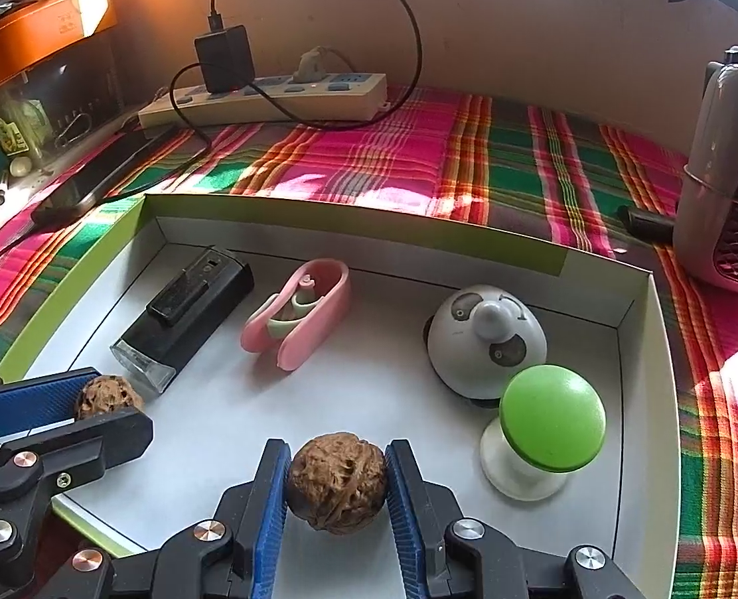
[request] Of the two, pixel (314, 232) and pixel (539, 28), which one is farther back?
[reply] pixel (539, 28)
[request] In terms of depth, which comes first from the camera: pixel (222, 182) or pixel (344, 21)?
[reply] pixel (222, 182)
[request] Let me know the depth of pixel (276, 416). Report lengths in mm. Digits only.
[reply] 138
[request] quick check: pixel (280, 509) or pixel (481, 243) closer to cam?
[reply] pixel (280, 509)
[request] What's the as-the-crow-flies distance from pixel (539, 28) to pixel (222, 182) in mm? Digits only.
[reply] 335
